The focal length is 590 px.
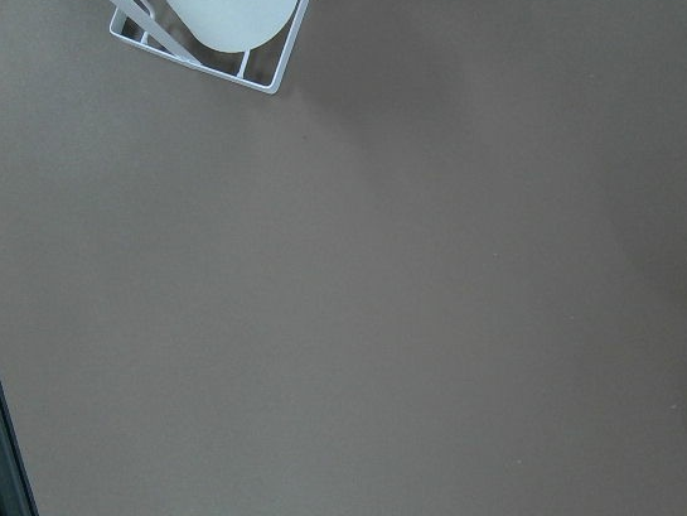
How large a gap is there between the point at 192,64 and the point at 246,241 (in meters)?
0.133

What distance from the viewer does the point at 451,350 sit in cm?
41.4

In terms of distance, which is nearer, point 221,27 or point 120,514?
point 221,27

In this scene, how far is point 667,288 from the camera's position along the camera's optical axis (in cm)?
39.6

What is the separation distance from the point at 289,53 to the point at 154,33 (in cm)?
9.5

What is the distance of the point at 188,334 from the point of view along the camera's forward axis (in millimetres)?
437

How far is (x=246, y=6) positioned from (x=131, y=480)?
1.122 ft

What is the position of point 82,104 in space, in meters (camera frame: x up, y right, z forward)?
(0.116, -0.197, 0.448)

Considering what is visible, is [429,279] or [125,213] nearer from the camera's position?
[429,279]

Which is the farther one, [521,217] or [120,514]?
[120,514]

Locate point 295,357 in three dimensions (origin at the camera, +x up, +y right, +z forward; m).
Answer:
(-0.072, -0.035, 0.427)

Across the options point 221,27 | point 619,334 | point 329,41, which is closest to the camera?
point 221,27

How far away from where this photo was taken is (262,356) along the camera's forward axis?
43.0 centimetres

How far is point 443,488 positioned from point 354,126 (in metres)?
0.266

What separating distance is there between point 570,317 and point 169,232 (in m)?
0.295

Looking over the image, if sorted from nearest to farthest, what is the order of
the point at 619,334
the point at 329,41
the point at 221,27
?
1. the point at 221,27
2. the point at 619,334
3. the point at 329,41

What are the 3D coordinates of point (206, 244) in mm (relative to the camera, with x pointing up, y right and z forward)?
(10, -101, 436)

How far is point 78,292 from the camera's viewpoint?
44.8 centimetres

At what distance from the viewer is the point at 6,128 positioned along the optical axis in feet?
1.496

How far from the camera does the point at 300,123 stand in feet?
1.404

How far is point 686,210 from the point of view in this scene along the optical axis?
395mm

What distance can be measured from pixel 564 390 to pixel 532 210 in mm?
128

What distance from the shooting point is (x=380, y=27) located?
42.1 cm
